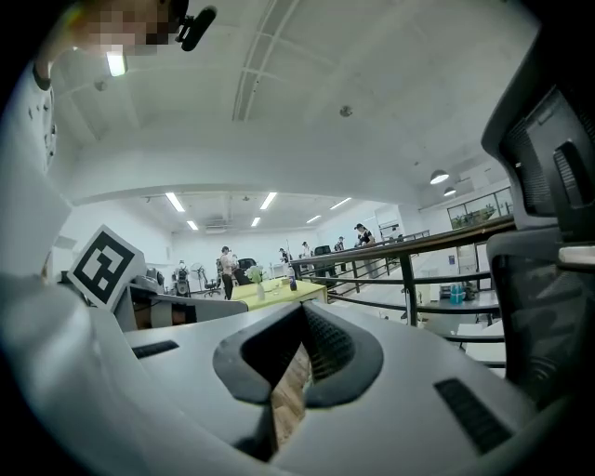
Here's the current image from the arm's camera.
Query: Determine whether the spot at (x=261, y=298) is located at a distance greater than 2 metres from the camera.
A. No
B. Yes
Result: A
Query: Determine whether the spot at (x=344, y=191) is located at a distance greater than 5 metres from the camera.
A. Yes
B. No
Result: B
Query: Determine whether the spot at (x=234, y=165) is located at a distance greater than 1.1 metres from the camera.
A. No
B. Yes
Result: B
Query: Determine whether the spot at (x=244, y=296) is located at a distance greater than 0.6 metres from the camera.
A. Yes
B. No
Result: A
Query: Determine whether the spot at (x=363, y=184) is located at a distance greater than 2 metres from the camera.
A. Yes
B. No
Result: A
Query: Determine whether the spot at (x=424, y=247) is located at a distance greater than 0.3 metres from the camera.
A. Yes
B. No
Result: A
